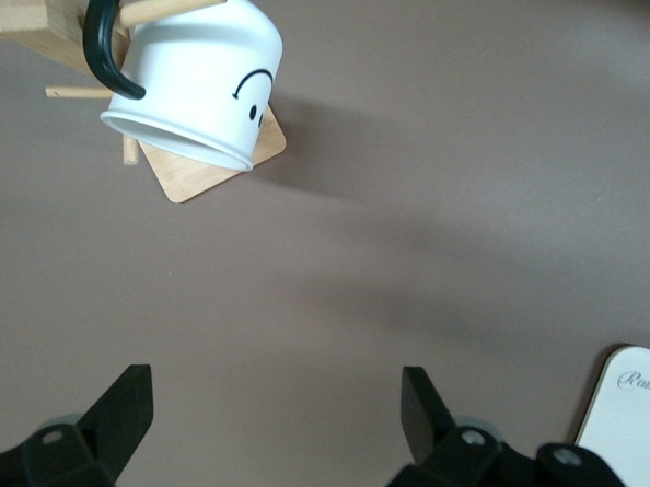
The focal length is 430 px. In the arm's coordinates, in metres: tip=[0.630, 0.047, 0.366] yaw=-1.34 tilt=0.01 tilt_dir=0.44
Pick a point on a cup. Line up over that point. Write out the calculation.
Cup: pixel (194, 82)
Spot straight below the gripper: (296, 255)
Offset right in the image ≈ -0.047 m
Offset up in the image ≈ 0.136 m
Image right, in the arm's axes = (cos(yaw), sin(yaw)) = (cos(-1.34), sin(-1.34)) = (0.229, -0.973)
Image up, in the arm's axes = (-sin(yaw), cos(yaw)) = (0.973, 0.229)
Move = offset right × image right + offset up × image up = -0.047 × (0.229, -0.973) + 0.136 × (0.973, 0.229) = (0.122, 0.077) m
New position = tip + move = (0.630, 0.047) + (0.122, 0.077) = (0.752, 0.124) m
Distance to move = √(0.122² + 0.077²) = 0.144 m
Lined up to begin with (within 0.02 m)? 0.144 ≥ 0.02, so no
